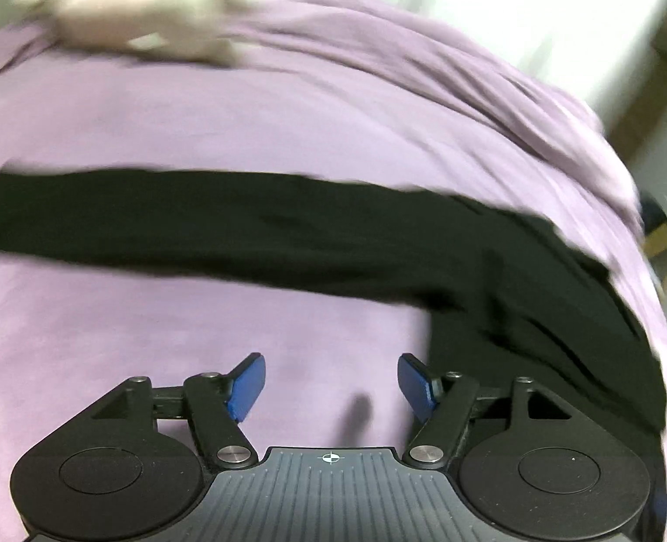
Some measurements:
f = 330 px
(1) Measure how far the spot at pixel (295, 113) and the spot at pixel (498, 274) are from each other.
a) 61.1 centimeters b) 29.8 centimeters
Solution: b)
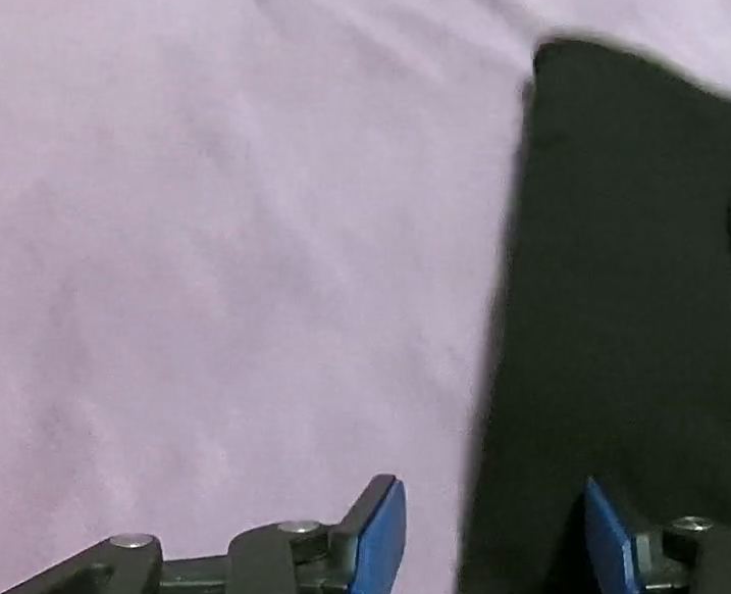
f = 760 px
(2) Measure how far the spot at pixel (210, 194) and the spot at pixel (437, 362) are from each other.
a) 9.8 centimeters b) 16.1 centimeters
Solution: a)
